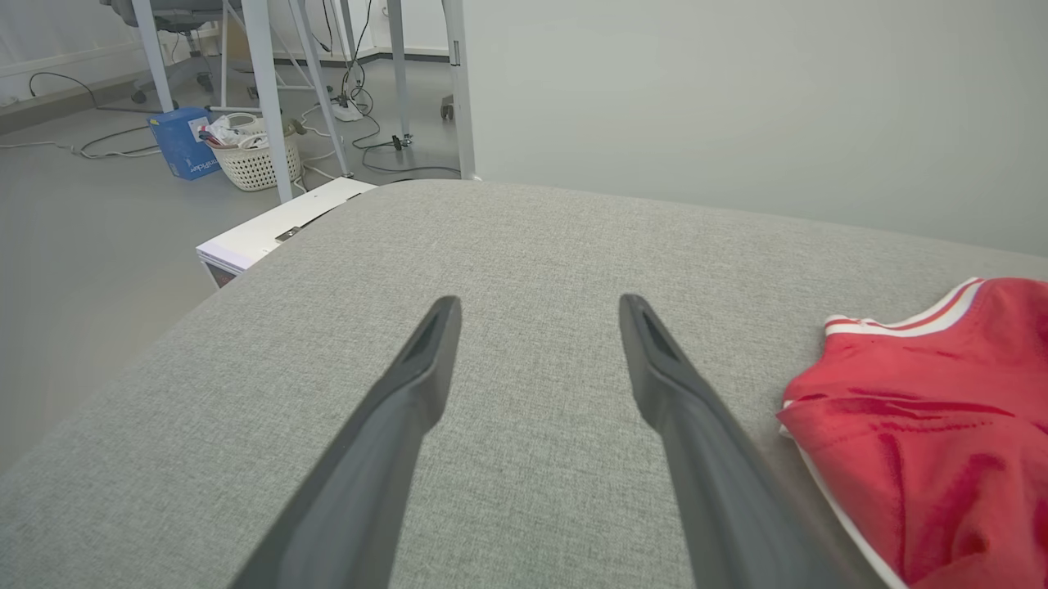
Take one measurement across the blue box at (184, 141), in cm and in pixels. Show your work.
Actual size ~ 20.8 cm
Edge pixels: (175, 109), (196, 177)
Apparent size = sqrt((196 - 175)**2 + (177 - 109)**2) = 71 px
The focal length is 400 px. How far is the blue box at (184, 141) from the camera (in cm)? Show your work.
Distance = focal length * actual size / apparent size = 400 * 20.8 / 71 = 117.2 cm
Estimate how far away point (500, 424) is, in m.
0.191
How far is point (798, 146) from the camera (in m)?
0.515
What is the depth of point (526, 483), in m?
0.170
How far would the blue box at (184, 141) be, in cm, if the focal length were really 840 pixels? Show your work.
Distance = focal length * actual size / apparent size = 840 * 20.8 / 71 = 246.1 cm
